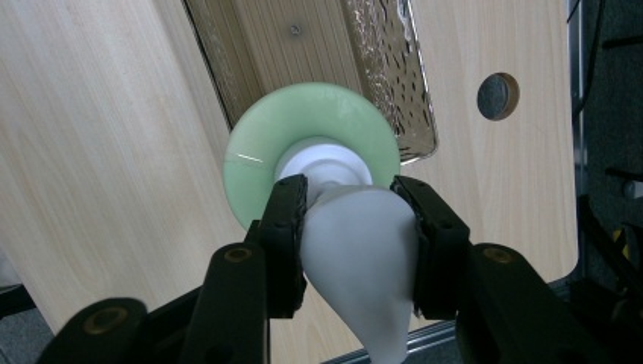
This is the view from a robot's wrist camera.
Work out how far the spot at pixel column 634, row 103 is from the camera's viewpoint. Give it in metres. about 1.099 metres
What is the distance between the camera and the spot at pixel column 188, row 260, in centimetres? about 34.0 centimetres
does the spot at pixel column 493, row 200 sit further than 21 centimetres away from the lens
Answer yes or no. yes
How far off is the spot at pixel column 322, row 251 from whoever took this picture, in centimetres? about 8.1 centimetres
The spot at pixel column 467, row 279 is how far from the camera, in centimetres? about 7.2 centimetres
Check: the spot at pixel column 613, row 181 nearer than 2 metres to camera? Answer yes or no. yes
